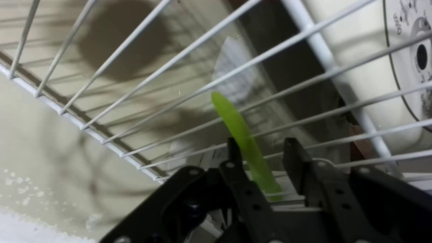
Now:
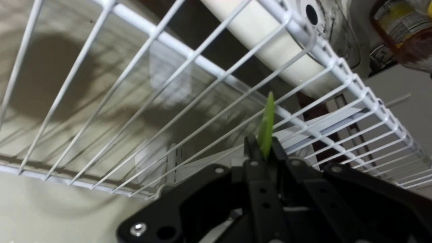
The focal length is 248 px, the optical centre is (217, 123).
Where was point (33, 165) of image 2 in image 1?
[77, 112]
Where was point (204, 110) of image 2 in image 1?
[253, 123]
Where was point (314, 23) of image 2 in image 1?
[422, 67]
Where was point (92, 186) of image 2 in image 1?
[122, 155]
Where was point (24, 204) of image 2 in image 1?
[53, 145]
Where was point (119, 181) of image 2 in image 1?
[148, 161]
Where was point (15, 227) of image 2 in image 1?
[36, 165]
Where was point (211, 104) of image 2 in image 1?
[261, 120]
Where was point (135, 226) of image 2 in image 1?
on the gripper
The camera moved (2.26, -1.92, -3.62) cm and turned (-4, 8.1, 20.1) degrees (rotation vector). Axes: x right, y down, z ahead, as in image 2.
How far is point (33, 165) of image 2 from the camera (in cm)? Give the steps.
Match in image 1: (77, 112)
Lens distortion: small
Corrected for the turn = (77, 112) rotated by (4, -8.1, -20.1) degrees = (30, 153)
Disparity in y = 153 - 165 = -12 px
Pixels from centre = 153 - 123 = 30 px
Depth = (focal length × move down - pixels from centre × move ahead) / disparity = (248 × (-1.92) - 30 × (-3.62)) / (-12) = (-476.16 - (-108.6)) / (-12) = -367.56 / (-12) = 30.6 cm
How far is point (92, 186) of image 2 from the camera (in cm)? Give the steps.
Match in image 1: (122, 155)
Lens distortion: small
Corrected for the turn = (122, 155) rotated by (4, -8.1, -20.1) degrees = (96, 178)
Disparity in y = 178 - 186 = -8 px, too small to triangulate
Depth by eye ≈ 30.6 cm
